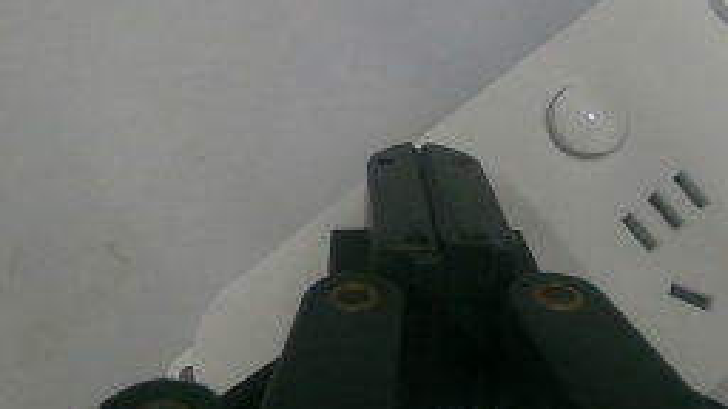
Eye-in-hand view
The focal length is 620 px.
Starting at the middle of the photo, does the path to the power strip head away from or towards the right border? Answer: Towards
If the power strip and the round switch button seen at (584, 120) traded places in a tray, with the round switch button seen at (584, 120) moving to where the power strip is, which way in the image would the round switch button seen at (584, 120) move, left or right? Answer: Right
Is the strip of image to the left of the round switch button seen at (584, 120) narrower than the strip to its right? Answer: No
